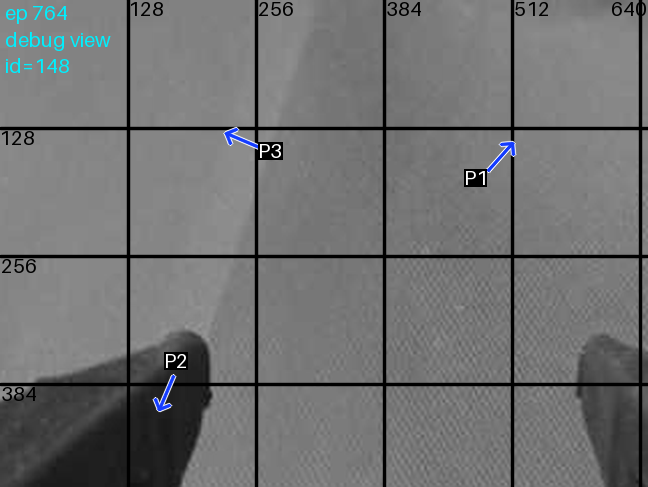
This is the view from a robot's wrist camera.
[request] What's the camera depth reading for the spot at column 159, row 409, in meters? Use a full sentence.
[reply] The z-distance from the camera to the spot at column 159, row 409 is 0.116 m.
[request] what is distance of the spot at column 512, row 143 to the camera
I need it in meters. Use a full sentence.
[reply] The distance between the camera and the spot at column 512, row 143 comes out to 0.327 m.
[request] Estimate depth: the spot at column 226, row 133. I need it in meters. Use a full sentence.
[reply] The camera sees the spot at column 226, row 133 at a depth of 0.325 m.
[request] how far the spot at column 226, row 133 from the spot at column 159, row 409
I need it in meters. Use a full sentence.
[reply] Between the spot at column 226, row 133 and the spot at column 159, row 409, the distance is 0.214 m.
